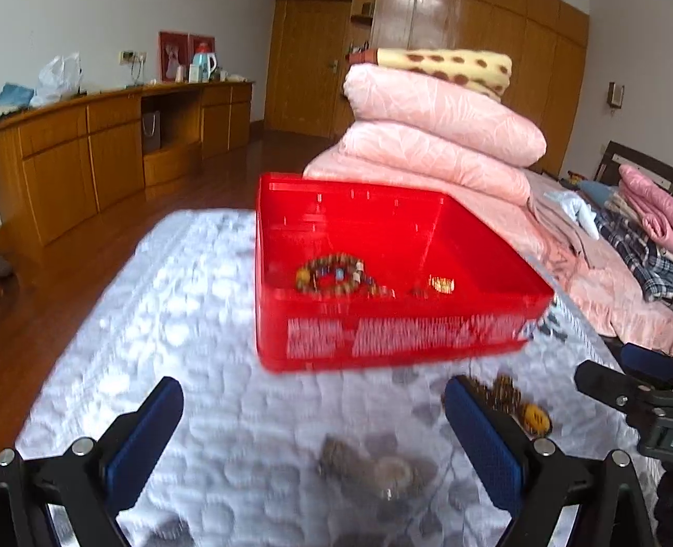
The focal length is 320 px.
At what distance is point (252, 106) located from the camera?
341.9 centimetres

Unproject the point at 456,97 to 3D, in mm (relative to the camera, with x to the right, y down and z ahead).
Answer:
(358, -519, 794)

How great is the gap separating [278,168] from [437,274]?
2.19 meters

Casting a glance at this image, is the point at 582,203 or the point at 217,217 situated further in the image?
the point at 582,203

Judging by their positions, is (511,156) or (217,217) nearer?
(217,217)

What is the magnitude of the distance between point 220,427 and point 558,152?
383.0cm

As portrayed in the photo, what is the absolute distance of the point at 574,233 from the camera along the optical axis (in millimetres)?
751

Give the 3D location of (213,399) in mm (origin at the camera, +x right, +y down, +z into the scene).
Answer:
(-77, 79, 180)

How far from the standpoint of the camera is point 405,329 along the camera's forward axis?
0.674ft

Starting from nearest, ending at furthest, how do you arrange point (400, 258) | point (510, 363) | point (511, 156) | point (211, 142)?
point (510, 363), point (400, 258), point (511, 156), point (211, 142)

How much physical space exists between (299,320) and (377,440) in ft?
0.29

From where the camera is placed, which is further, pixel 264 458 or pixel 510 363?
pixel 510 363

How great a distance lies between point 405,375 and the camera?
0.740 feet

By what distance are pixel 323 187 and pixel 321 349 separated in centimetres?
22.9

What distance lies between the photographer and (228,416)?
0.568ft

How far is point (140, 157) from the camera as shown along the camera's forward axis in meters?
1.45

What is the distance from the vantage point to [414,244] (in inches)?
16.20

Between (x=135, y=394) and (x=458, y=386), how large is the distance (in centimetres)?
18.9

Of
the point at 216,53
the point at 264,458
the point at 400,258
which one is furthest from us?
the point at 216,53

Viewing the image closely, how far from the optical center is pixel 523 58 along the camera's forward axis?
231.3cm

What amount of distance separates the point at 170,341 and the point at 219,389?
58 millimetres

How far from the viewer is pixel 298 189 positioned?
368mm

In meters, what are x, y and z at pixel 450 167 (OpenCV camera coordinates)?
(0.345, -0.322, 0.891)
